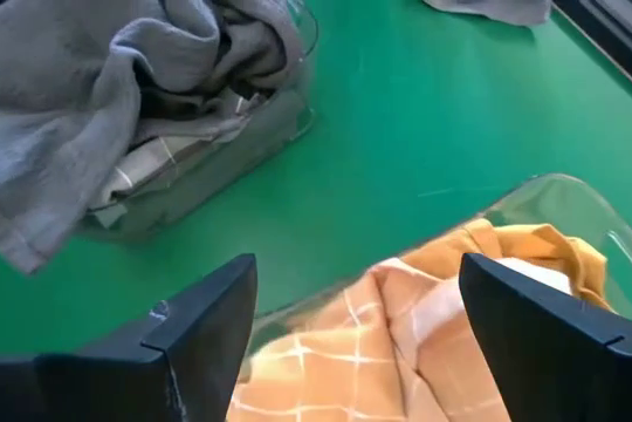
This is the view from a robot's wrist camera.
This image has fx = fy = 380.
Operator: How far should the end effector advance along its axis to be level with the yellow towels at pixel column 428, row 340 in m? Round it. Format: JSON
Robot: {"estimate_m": 0.07}
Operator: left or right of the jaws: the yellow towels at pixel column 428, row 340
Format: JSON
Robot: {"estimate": "right"}
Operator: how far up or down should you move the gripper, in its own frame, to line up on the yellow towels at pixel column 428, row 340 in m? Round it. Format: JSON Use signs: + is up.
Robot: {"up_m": -0.08}
